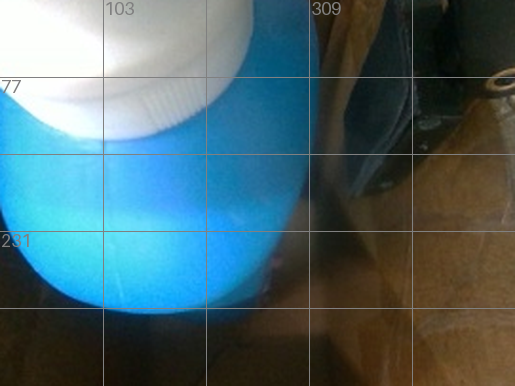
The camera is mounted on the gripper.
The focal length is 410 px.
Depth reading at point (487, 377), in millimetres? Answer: 69 mm.
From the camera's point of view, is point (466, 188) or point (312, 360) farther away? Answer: Point (312, 360).
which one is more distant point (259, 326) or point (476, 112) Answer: Point (259, 326).
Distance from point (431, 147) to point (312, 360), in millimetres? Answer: 156 mm.
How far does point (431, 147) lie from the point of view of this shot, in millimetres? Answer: 74 mm.
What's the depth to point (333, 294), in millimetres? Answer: 183 mm.
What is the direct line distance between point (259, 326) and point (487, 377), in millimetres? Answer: 147 mm.
